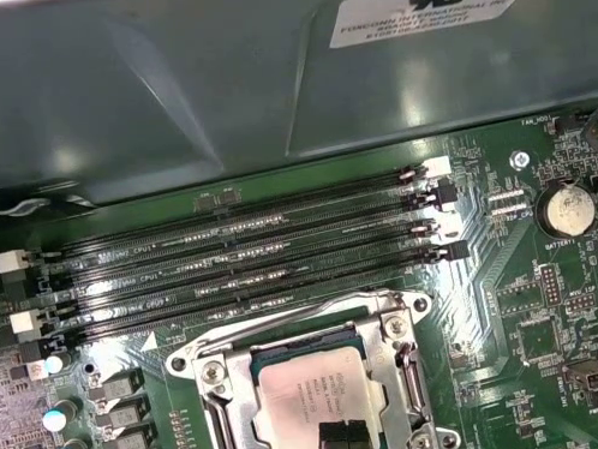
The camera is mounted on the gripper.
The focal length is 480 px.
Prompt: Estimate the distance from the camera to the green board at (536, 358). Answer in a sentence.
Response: I'd say 185 mm.

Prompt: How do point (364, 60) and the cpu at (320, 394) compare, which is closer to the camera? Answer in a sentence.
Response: Point (364, 60) is closest.

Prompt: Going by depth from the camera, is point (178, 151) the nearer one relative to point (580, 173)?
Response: yes

